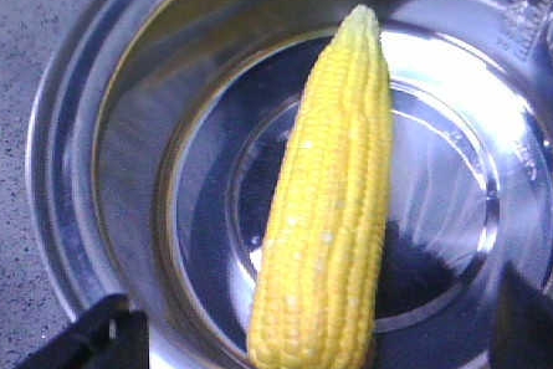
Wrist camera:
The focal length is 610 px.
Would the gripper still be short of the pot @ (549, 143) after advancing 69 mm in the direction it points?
yes
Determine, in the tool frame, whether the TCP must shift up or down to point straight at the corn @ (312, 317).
down
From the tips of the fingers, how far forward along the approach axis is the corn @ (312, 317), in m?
roughly 0.093 m
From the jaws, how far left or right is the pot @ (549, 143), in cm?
10.7 cm right
